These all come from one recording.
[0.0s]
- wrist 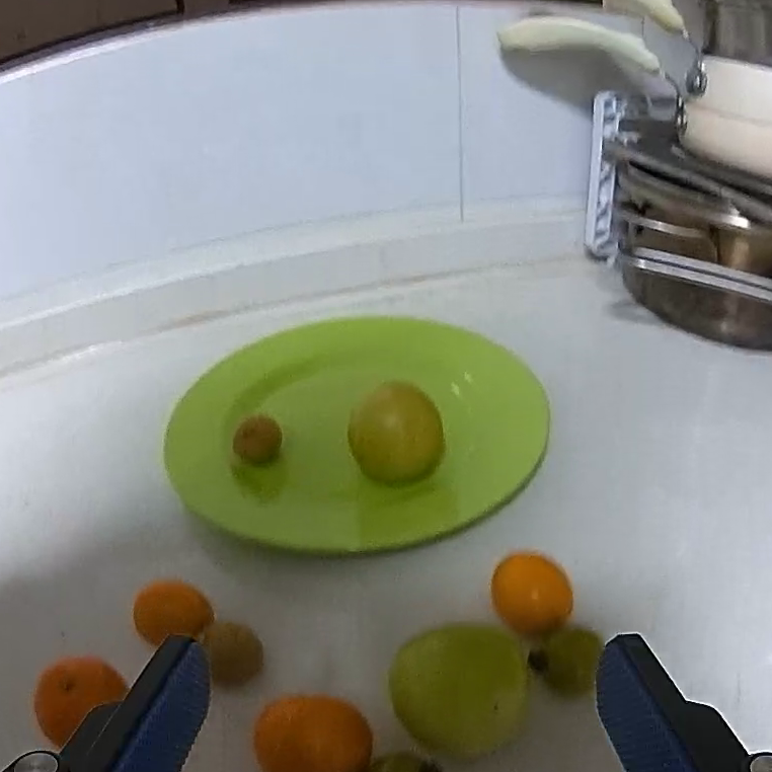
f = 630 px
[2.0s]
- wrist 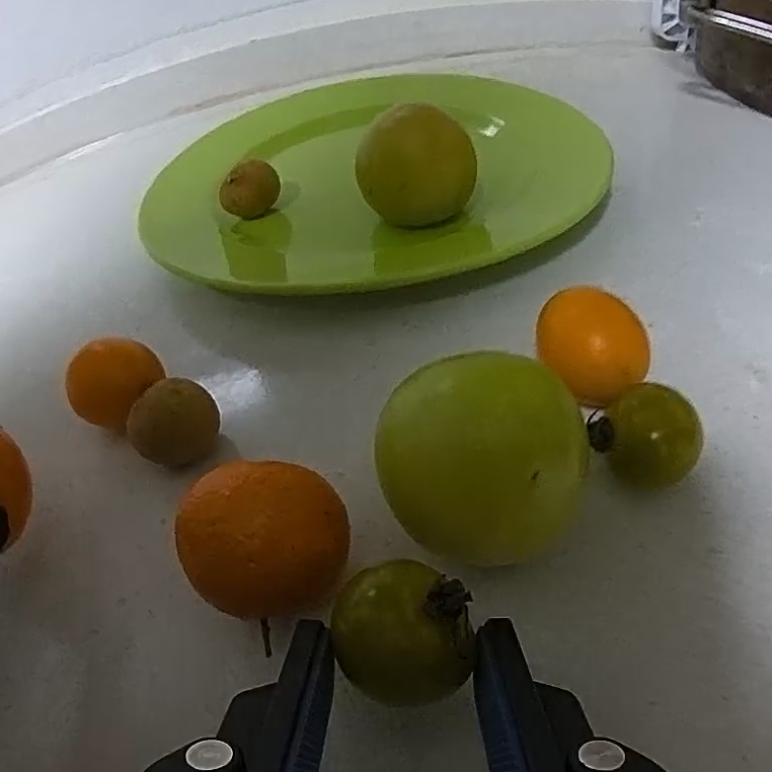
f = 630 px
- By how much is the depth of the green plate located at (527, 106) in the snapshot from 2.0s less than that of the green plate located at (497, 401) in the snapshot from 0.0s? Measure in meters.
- 0.078 meters
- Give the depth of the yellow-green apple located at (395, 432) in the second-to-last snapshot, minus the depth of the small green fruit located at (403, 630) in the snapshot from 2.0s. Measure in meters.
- 0.194 meters
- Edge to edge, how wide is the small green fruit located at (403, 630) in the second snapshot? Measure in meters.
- approx. 0.027 meters
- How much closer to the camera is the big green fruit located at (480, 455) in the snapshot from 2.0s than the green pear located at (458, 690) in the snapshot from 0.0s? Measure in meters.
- 0.068 meters
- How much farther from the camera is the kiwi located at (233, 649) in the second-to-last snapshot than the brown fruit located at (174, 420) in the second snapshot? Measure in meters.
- 0.060 meters
